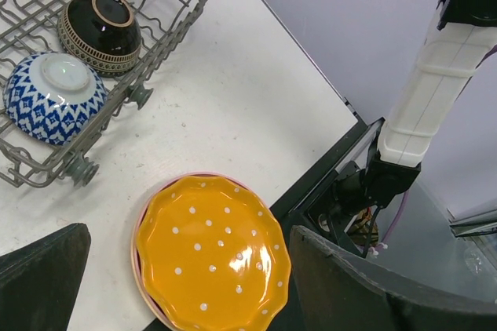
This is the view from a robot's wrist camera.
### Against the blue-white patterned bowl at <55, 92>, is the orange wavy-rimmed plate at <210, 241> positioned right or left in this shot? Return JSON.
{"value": "right"}

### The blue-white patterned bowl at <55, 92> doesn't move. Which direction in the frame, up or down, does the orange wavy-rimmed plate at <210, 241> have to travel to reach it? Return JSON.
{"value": "up"}

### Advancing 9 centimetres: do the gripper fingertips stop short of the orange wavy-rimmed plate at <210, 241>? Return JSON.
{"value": true}

